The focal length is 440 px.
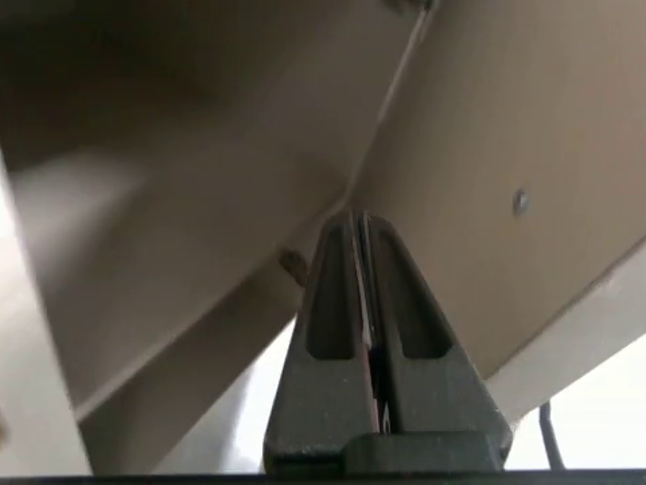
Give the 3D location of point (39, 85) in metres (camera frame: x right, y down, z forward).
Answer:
(-0.325, -0.180, 0.505)

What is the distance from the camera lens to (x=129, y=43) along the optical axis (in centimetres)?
59.1

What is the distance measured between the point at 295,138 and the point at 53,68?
307 millimetres

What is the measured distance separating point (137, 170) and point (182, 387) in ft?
0.745

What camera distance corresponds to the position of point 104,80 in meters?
0.545

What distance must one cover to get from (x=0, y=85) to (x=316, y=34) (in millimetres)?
353

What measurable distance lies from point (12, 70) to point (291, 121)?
0.326m

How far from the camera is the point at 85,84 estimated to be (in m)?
0.529

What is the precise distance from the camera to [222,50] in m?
0.518

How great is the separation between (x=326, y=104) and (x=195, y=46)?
19.1 centimetres

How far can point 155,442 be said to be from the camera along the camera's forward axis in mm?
422

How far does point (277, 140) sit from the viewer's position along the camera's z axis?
0.540 metres

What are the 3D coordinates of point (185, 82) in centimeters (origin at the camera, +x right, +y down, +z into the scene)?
(-17.9, -20.7, 57.3)

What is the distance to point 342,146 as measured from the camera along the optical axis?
0.495 m

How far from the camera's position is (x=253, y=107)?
1.758ft

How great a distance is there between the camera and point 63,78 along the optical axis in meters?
0.526

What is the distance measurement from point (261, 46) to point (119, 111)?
182 mm

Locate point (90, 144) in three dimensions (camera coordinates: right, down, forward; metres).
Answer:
(-0.243, -0.102, 0.461)
